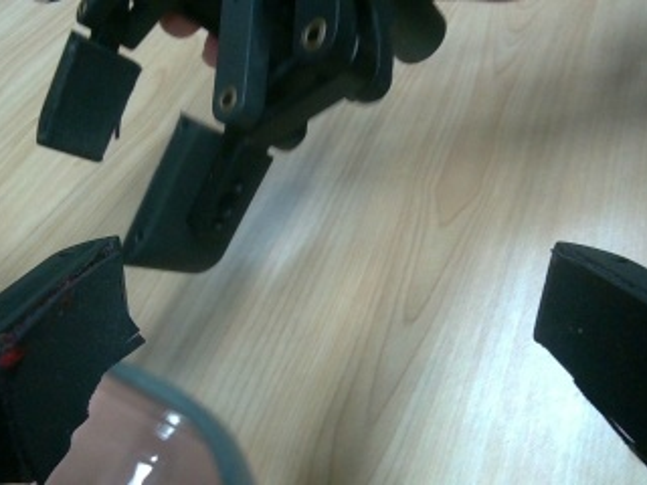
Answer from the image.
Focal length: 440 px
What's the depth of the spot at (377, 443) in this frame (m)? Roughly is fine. Depth: 0.19 m.
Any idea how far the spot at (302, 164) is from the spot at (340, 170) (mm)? Just about 24 mm.
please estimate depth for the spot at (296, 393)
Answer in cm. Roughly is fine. Its depth is about 20 cm.
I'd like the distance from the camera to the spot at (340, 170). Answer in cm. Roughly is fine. Roughly 26 cm from the viewpoint.
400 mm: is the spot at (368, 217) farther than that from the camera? nope
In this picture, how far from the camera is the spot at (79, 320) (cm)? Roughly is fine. It's roughly 7 cm from the lens.
